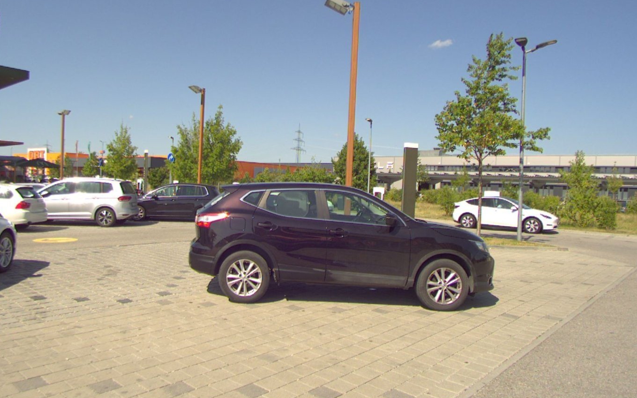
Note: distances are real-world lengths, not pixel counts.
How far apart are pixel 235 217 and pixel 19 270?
13.4 feet

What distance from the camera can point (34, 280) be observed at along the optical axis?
6.54 metres

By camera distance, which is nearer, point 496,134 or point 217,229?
point 217,229

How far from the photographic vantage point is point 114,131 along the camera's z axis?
28909 millimetres

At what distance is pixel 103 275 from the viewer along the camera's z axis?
23.2 ft

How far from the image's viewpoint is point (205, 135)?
2228 centimetres

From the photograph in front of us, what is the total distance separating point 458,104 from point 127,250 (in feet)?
36.6

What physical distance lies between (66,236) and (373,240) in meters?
9.41

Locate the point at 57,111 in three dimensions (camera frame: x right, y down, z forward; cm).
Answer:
(-1720, -557, 2896)

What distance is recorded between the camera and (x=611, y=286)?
345 inches

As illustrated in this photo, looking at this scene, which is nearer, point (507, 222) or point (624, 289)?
point (624, 289)

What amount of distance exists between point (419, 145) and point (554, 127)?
157 inches

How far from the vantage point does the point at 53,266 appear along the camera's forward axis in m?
7.61

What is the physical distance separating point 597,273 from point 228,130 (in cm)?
1651

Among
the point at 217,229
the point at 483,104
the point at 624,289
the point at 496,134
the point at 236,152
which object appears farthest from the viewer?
the point at 236,152

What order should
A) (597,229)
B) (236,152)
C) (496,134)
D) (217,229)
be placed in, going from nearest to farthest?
(217,229), (496,134), (236,152), (597,229)

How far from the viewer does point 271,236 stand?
6.02 metres

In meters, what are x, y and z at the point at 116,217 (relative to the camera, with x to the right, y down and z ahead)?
(-7.02, 0.64, 15.53)

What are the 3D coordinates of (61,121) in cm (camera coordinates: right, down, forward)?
(-1686, -490, 2882)

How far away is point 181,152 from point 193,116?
2062 millimetres

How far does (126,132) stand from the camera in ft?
94.6

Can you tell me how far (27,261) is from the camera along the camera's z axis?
7987 mm

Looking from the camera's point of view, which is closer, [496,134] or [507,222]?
[496,134]
